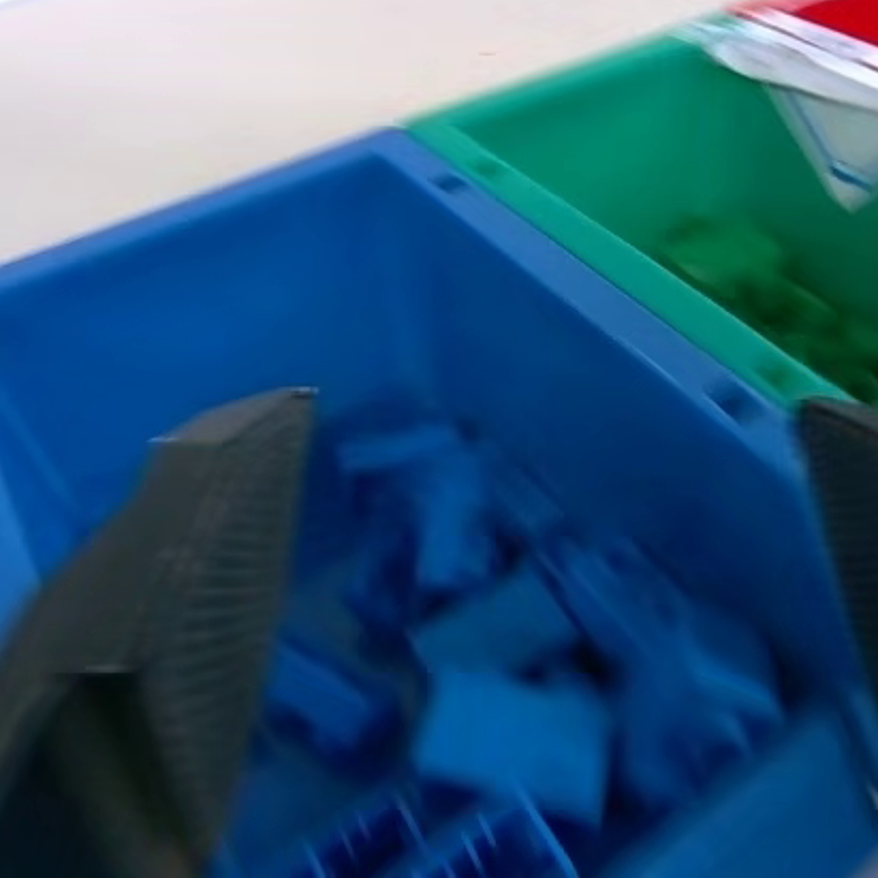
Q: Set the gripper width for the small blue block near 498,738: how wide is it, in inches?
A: 0.8 in
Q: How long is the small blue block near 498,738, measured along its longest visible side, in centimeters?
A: 3.4 cm
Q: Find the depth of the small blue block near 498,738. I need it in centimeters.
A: 15.1 cm
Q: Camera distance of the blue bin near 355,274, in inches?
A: 8.4 in
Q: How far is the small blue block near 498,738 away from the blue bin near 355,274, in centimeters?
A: 11.5 cm
